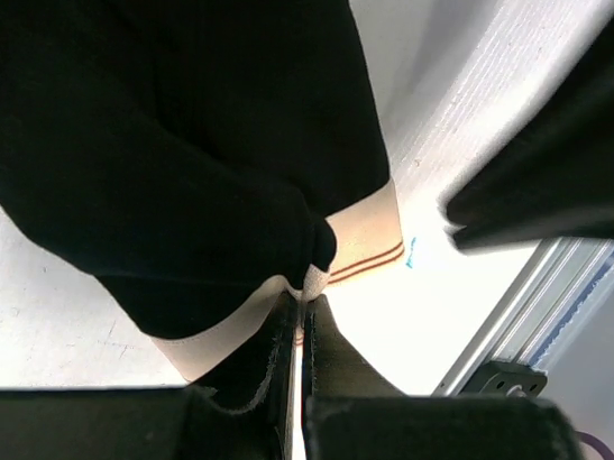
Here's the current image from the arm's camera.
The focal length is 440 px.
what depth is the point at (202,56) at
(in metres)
0.112 m
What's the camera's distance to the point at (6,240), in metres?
0.119 m
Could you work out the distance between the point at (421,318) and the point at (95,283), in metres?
0.146 m
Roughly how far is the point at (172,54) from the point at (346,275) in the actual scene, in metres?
0.092 m
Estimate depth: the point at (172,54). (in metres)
0.109 m
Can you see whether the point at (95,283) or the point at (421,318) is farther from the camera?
the point at (421,318)
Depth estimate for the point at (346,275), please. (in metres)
0.160 m
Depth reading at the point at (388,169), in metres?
0.149 m
